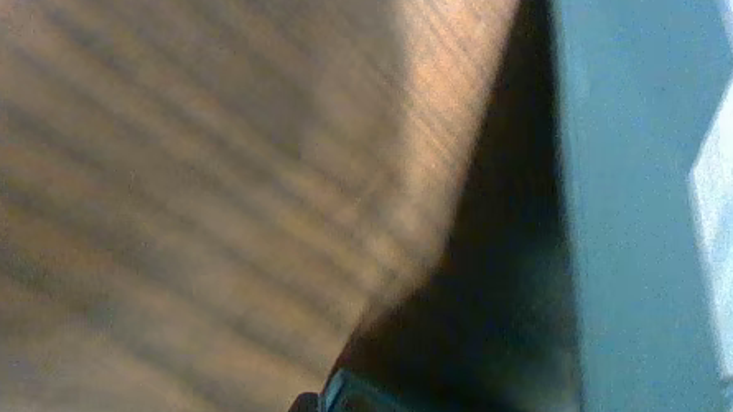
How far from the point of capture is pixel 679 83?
0.282 metres

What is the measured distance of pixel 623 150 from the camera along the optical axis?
0.201 meters

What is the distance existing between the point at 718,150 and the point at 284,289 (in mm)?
320

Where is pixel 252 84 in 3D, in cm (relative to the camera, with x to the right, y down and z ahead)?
(-2.8, -2.9, 12.9)

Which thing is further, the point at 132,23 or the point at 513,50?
the point at 513,50

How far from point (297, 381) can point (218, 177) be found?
6.9 cm

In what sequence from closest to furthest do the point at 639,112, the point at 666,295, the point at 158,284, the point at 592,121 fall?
the point at 158,284 < the point at 592,121 < the point at 666,295 < the point at 639,112

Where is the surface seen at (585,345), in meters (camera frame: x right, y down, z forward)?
(0.051, 0.033, 0.127)

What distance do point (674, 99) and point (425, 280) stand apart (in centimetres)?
18.3

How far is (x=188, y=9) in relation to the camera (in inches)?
4.53

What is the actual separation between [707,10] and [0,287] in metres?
0.331

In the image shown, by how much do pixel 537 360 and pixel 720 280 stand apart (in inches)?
11.27

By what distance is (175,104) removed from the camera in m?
0.118

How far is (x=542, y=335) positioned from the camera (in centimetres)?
22.3

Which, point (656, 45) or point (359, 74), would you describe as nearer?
point (359, 74)

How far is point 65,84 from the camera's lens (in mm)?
102

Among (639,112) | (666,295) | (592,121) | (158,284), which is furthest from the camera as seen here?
(639,112)

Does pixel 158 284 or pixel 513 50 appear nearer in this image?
pixel 158 284

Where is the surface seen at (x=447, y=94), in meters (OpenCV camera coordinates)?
(0.025, -0.035, 0.176)

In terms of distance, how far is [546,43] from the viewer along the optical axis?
0.205 meters

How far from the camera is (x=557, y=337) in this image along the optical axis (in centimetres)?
22.4

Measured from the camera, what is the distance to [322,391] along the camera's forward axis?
16.7 centimetres

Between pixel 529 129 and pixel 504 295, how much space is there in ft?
0.220
